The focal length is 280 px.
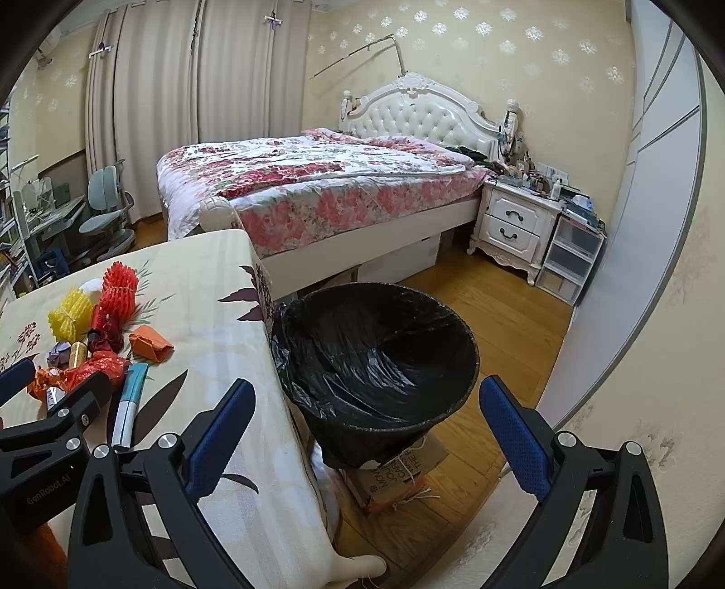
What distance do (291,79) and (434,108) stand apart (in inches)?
72.76

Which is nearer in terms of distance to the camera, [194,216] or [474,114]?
[194,216]

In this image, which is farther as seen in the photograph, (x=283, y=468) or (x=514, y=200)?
(x=514, y=200)

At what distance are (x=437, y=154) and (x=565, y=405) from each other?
60.99 inches

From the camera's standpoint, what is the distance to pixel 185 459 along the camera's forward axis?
0.06 m

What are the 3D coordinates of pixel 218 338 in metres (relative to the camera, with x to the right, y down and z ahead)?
(-0.147, 0.033, 0.248)

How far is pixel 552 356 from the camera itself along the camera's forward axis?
1.12 metres

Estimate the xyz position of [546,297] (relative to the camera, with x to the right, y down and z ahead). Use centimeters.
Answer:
(116.0, -4.5, 152.6)

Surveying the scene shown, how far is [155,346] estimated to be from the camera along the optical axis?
0.21m

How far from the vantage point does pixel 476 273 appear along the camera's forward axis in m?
1.68

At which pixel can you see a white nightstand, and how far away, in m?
(517,226), 1.539 m

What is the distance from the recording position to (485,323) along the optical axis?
129.1cm

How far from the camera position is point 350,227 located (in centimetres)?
100.9

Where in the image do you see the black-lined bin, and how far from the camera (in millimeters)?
(375, 349), 466 millimeters

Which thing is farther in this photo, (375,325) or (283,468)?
(375,325)

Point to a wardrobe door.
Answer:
(656, 226)

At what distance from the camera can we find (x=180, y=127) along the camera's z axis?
6.180 ft

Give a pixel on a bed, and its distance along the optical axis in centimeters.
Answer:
(316,190), 82.3 centimeters

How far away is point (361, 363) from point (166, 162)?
6.331 ft

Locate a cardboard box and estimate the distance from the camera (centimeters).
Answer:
[394,471], 45.4 centimeters

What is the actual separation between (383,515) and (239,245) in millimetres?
742

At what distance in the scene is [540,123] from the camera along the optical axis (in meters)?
1.42
